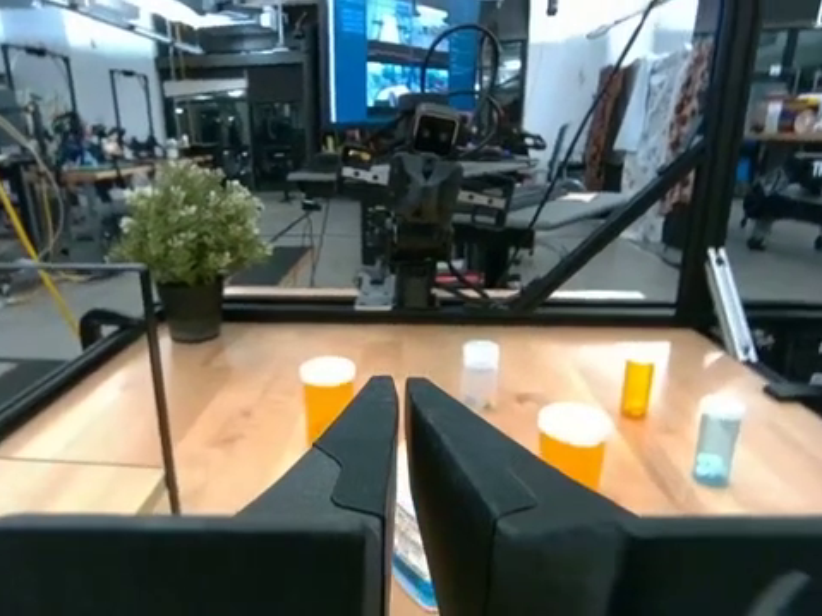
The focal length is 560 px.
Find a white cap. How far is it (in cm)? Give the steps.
Position in the image: (577, 424)
Opposite edges: (541, 412), (610, 434)
Size in the image = √((610 - 541)² + (434 - 412)²) = 72 px
Actual size ≈ 4.5 cm
Depth = focal length · actual size / size in the image = 560 · 4.5 / 72 = 35.0 cm
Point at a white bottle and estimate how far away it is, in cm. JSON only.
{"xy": [479, 350], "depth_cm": 50.8}
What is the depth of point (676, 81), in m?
4.710
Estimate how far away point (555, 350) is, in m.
0.660
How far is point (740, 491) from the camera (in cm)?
39.4
